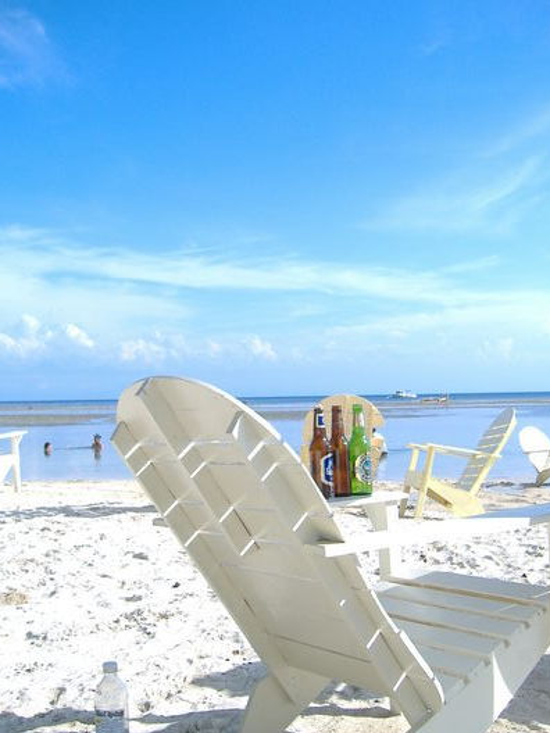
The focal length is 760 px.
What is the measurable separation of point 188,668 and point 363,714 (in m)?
0.81

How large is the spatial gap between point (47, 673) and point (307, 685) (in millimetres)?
1309

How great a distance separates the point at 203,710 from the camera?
9.20 ft

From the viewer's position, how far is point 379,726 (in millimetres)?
2653

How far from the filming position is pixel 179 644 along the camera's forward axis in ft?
11.3

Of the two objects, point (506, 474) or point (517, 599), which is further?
point (506, 474)

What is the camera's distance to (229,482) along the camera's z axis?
1.91 meters

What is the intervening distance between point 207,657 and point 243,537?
1561 mm

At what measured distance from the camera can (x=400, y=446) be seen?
17.4 m

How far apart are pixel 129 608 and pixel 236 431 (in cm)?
267

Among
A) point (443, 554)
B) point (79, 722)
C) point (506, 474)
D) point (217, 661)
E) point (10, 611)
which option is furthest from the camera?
point (506, 474)

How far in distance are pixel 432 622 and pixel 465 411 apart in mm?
37258

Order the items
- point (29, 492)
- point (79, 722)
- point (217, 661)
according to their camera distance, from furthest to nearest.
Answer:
point (29, 492) > point (217, 661) > point (79, 722)

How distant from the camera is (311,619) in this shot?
2.05 metres

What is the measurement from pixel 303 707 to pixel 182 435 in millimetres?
1131

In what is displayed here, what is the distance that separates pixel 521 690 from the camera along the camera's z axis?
2940 millimetres

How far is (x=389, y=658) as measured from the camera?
1928 mm

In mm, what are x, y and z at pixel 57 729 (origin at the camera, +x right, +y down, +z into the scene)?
(-776, 1297, 2664)

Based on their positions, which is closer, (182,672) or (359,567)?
(359,567)

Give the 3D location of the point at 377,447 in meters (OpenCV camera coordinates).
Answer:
(0.70, 0.56, 5.18)

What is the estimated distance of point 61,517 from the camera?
685cm

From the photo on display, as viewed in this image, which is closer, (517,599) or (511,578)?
(517,599)

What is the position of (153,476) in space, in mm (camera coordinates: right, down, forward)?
(-355, 323, 2197)
